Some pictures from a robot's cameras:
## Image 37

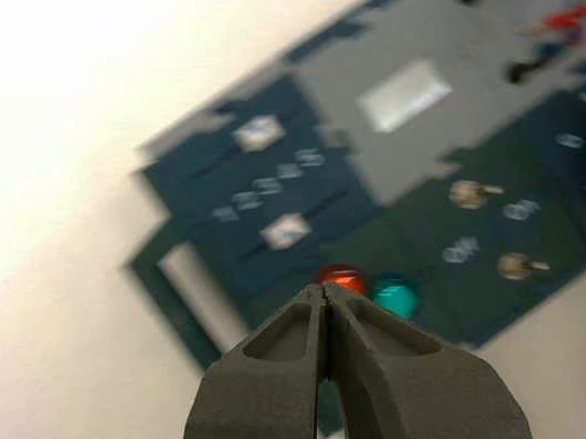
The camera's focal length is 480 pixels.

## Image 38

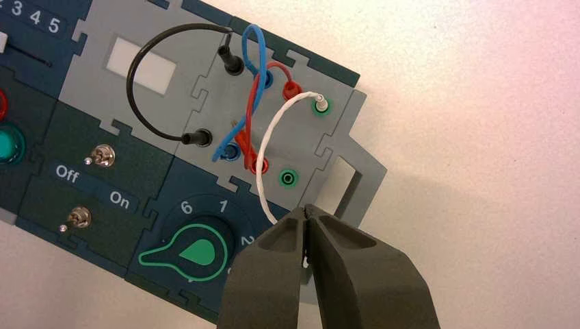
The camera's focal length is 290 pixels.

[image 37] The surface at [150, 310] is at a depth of 14.2 in.
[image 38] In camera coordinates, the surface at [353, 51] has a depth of 8.2 in.
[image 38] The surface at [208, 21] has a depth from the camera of 7.9 in.
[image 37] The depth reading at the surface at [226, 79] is 14.1 in.
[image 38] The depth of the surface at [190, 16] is 7.9 in.
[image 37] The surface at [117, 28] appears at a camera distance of 13.8 in.
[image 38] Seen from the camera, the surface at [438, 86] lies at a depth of 8.1 in.
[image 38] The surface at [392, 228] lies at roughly 8.6 in from the camera.
